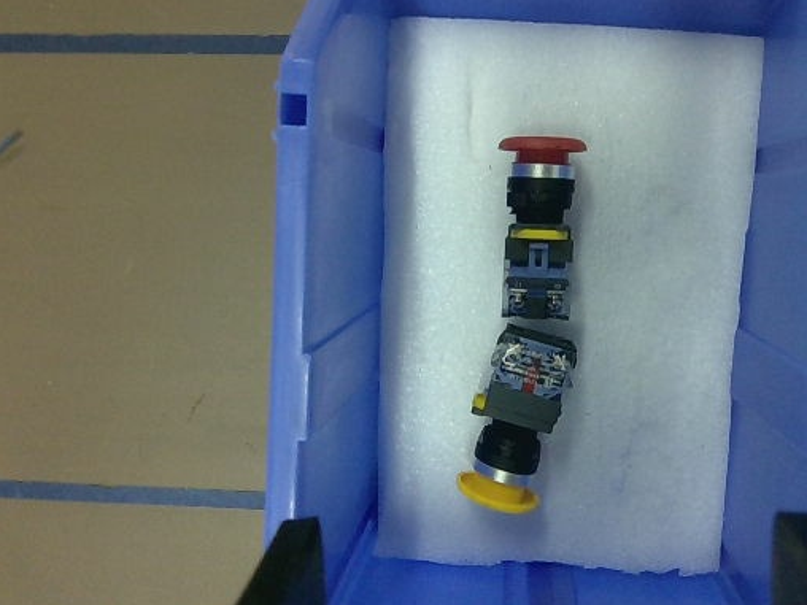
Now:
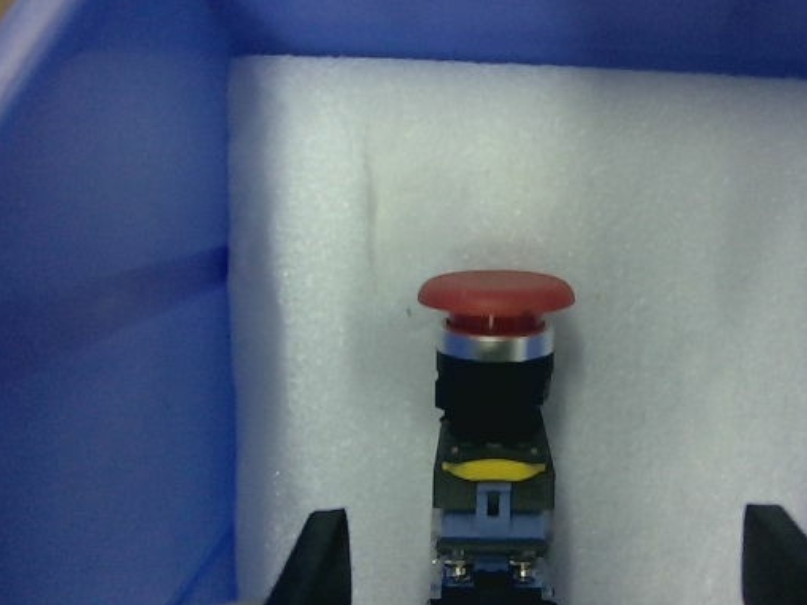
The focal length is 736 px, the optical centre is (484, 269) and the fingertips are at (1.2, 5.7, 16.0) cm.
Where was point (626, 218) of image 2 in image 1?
[620, 114]
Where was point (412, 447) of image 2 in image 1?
[489, 249]
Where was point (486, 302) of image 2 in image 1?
[537, 143]
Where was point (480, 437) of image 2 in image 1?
[531, 222]
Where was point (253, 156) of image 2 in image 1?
[403, 75]
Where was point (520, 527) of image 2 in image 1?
[553, 272]
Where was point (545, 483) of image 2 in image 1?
[567, 247]
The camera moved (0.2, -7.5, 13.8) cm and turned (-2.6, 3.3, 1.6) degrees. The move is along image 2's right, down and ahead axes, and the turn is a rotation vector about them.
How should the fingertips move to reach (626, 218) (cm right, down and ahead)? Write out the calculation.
Same point in image 1: (620, 114)
Lens distortion: small
Without the rotation = (620, 114) rotated by (2.6, -3.3, -1.6) degrees = (573, 77)
Disparity in y = 77 - 218 = -141 px
Pixels from centre = 77 - 269 = -192 px
Depth = (focal length * move down - pixels from centre * move ahead) / disparity = (736 * (-7.5) - (-192) * 13.8) / (-141) = (-5520 - (-2649.6)) / (-141) = -2870.4 / (-141) = 20.4 cm
Right of the camera = (x - centre x) * depth / focal length = (626 - 484) * 20.4 / 736 = 3.9 cm
Down from the camera = (y - centre y) * depth / focal length = (218 - 269) * 20.4 / 736 = -1.4 cm
From the fingertips = (right, down, depth) - fingertips = (3.9, -1.4, 20.4) - (1.2, 5.7, 16.0) = (2.7, -7.1, 4.4) cm
Would closing now pinch that exact spot? no
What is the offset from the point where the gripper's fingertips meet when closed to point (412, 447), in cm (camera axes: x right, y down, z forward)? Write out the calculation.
Same point in image 1: (489, 249)
Lens distortion: small
Without the rotation = (489, 249) rotated by (2.6, -3.3, -1.6) degrees = (446, 216)
Disparity in y = 216 - 447 = -231 px
Pixels from centre = 216 - 269 = -53 px
Depth = (focal length * move down - pixels from centre * move ahead) / disparity = (736 * (-7.5) - (-53) * 13.8) / (-231) = (-5520 - (-731.4)) / (-231) = -4788.6 / (-231) = 20.7 cm
Right of the camera = (x - centre x) * depth / focal length = (412 - 484) * 20.7 / 736 = -2.0 cm
Down from the camera = (y - centre y) * depth / focal length = (447 - 269) * 20.7 / 736 = 5.0 cm
From the fingertips = (right, down, depth) - fingertips = (-2.0, 5.0, 20.7) - (1.2, 5.7, 16.0) = (-3.2, -0.7, 4.7) cm
Would closing now pinch that exact spot? no
